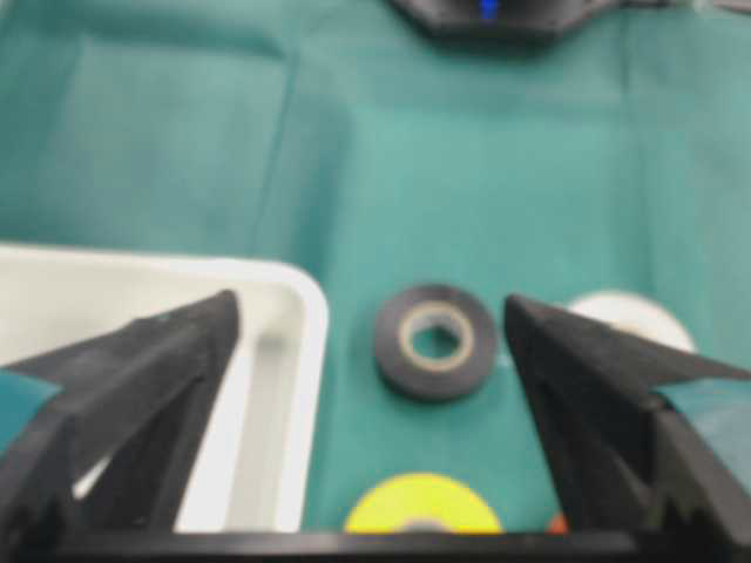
Input: How broad is the tape located at [424, 307] in centimetres? A rough figure will do. Write numbers in words.
Output: six centimetres
Input: What's the distance to the tape located at [424, 307] from the camera position in centimetres? A rough figure will do. Write numbers in words.
Output: forty centimetres
